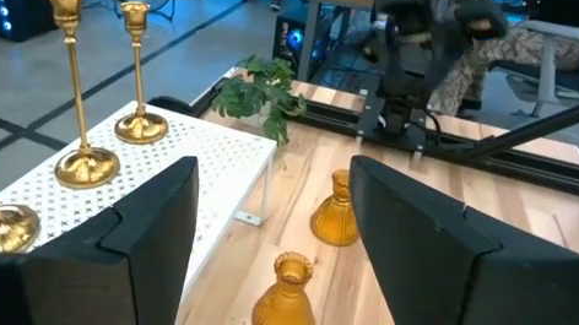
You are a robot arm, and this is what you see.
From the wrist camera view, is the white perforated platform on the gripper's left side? Yes.
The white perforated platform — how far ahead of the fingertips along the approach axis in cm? 36.5 centimetres.
